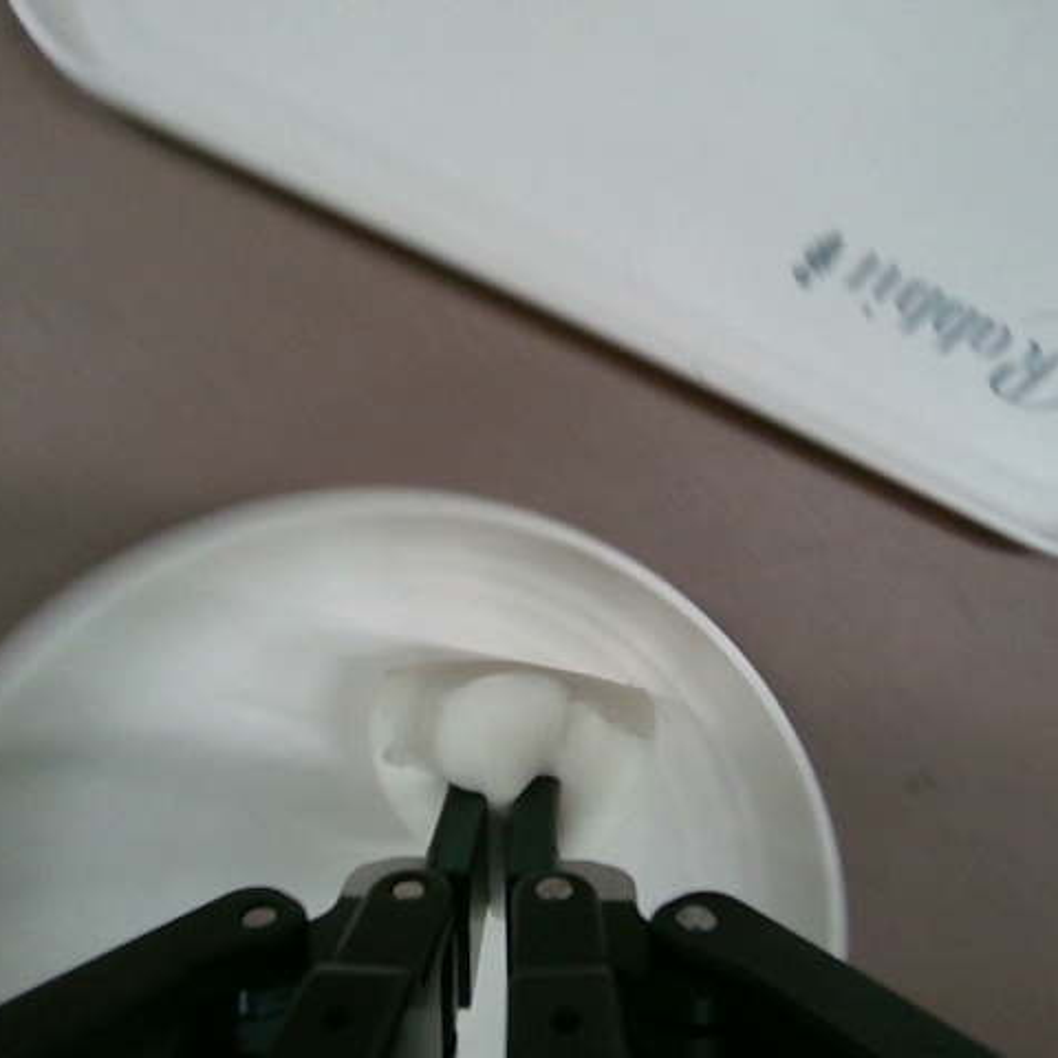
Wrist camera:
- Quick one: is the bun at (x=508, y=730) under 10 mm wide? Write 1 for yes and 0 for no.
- 0
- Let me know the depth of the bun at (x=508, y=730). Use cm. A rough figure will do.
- It's roughly 17 cm from the lens.
